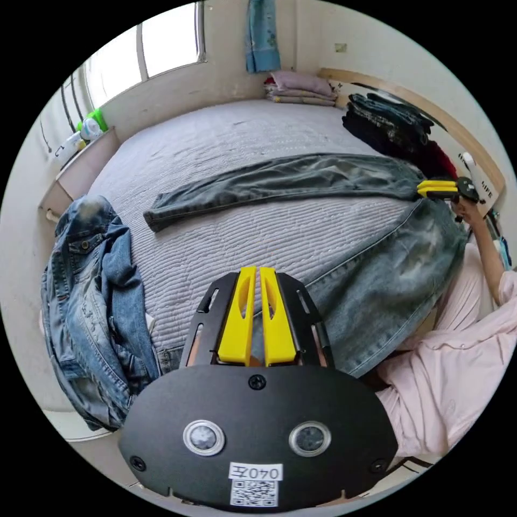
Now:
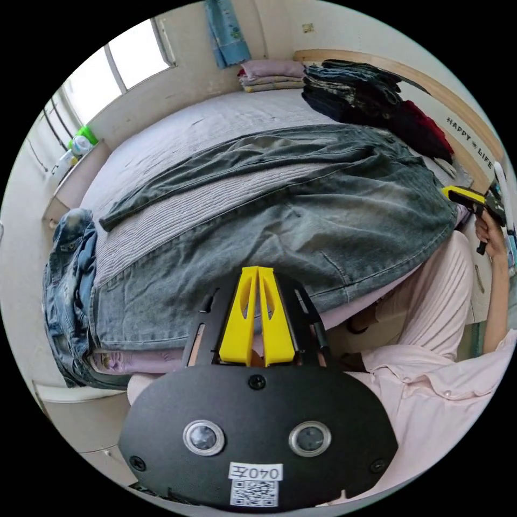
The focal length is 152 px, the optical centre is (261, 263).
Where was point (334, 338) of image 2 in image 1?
hidden
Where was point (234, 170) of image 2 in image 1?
[337, 191]
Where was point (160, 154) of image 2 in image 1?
[207, 149]
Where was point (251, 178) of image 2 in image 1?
[352, 203]
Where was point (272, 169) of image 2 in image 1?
[364, 198]
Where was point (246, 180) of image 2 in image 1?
[350, 204]
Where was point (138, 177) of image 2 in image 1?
[184, 170]
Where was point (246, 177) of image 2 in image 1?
[347, 201]
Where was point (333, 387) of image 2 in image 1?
on the gripper
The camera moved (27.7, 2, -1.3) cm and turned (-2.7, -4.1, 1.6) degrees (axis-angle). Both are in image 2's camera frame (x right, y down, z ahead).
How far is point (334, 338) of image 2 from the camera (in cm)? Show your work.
Same point in image 1: hidden, so can't triangulate
Depth by eye ≈ 66.7 cm
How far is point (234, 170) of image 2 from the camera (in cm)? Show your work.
Same point in image 1: (337, 191)
Lens distortion: too large to triangulate
Depth by eye ≈ 32.6 cm
